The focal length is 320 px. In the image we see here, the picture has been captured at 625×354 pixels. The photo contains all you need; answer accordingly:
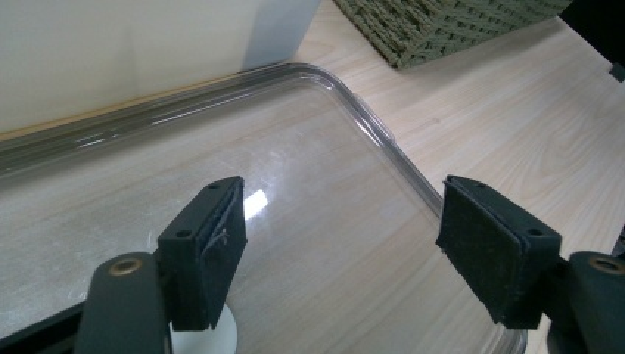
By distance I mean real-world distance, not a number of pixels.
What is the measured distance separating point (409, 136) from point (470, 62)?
0.139 meters

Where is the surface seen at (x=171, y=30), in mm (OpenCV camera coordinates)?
(-58, -60, 130)

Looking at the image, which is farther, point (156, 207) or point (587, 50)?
point (587, 50)

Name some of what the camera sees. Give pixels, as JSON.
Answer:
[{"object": "clear tray", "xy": [369, 120]}]

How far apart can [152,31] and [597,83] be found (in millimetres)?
485

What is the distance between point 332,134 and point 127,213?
0.372 feet

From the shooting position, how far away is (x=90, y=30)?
0.110 m

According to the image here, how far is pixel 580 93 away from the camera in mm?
352

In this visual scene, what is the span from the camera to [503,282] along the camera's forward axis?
0.073 m

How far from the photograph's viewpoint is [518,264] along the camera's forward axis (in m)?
0.068

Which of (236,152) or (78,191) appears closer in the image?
(78,191)

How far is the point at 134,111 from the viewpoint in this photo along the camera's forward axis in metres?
0.152

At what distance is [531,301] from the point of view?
7.0cm

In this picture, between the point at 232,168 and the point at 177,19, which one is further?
the point at 232,168

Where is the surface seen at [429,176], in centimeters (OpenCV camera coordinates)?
(7.5, -0.1, 20.5)

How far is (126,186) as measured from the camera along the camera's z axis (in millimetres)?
136

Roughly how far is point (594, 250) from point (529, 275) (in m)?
0.226

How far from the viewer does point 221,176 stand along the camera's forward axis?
15.3 cm
